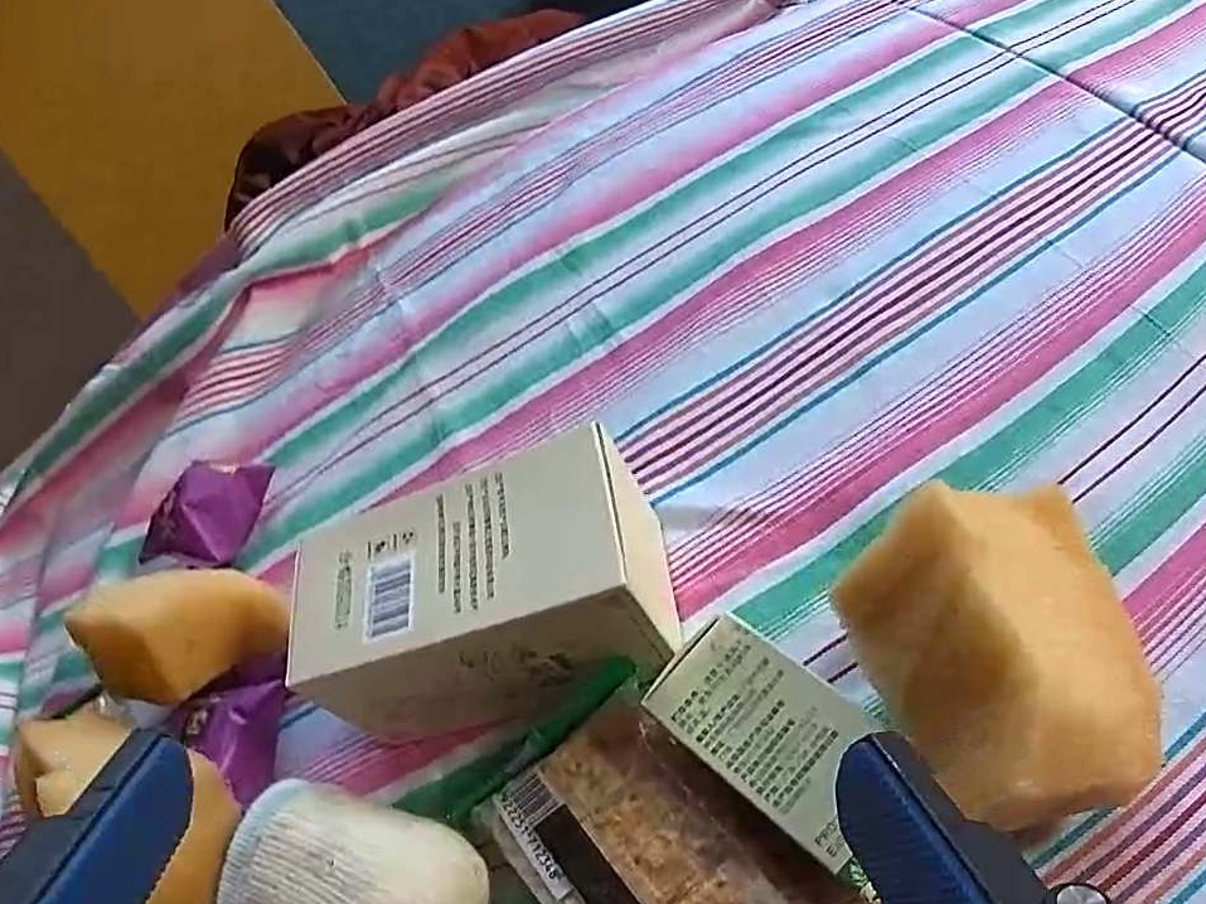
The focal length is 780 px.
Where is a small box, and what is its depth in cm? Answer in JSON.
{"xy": [456, 605], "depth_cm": 18.6}
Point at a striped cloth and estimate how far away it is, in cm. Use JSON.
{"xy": [989, 202], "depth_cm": 23.5}
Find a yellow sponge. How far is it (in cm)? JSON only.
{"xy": [996, 639], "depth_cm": 11.8}
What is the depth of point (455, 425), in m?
0.30
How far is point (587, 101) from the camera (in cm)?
39.7
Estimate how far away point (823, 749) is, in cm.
14.6
